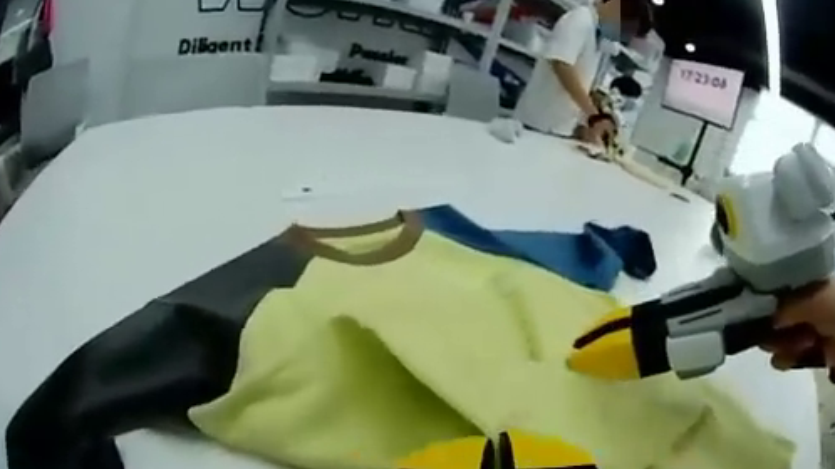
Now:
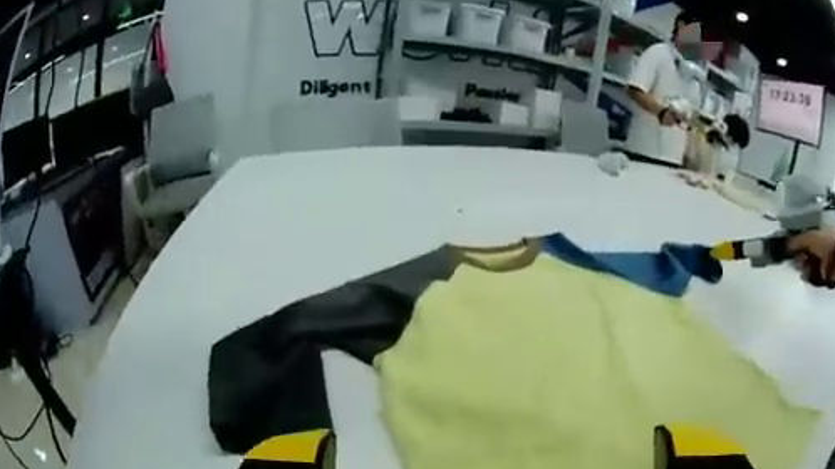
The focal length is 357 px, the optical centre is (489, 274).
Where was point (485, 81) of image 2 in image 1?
[373, 41]
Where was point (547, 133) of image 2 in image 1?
[432, 97]
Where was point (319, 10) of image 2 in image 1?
out of view
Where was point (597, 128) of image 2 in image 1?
[488, 95]
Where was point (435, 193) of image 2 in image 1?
[283, 160]
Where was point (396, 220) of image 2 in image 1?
[220, 201]
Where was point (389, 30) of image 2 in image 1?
out of view
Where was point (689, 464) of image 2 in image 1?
on the gripper
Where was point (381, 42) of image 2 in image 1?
out of view
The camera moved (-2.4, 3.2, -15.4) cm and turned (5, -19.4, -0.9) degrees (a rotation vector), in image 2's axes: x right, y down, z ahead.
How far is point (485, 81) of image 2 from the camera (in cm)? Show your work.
Match in image 1: (373, 41)
Lens distortion: too large to triangulate
Depth by eye ≈ 263.4 cm
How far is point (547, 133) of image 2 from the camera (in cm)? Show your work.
Match in image 1: (432, 97)
Lens distortion: too large to triangulate
Depth by eye ≈ 241.1 cm
